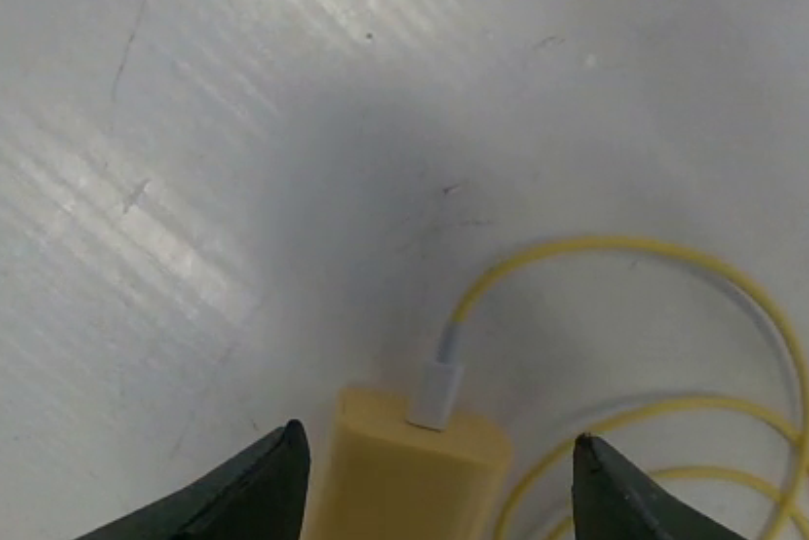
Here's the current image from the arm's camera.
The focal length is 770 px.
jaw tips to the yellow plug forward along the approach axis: 0.7 cm
